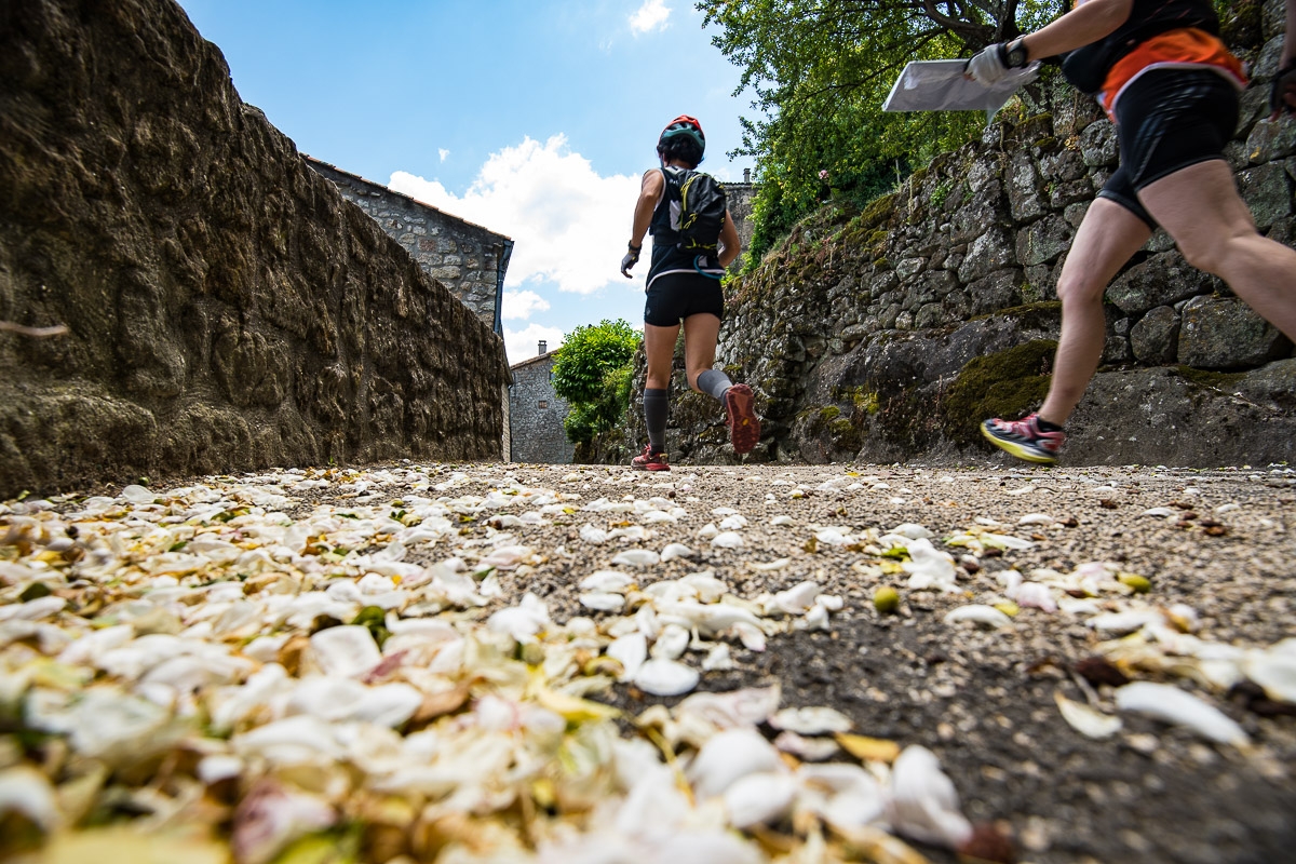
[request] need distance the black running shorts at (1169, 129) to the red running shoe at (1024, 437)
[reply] roughly 0.89 m
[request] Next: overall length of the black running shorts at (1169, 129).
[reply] roughly 0.42 m
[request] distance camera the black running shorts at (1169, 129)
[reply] roughly 1.73 m
